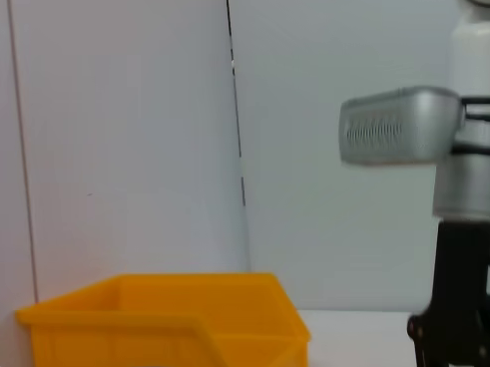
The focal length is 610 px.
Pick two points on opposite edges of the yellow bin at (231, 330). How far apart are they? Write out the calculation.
Actual size ≈ 23.9 cm
Edge pixels: (31, 340), (308, 340)
Size in the image = 308 - 31 = 277 px
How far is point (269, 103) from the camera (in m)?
0.893
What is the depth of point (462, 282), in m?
0.416
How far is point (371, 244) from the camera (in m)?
0.864
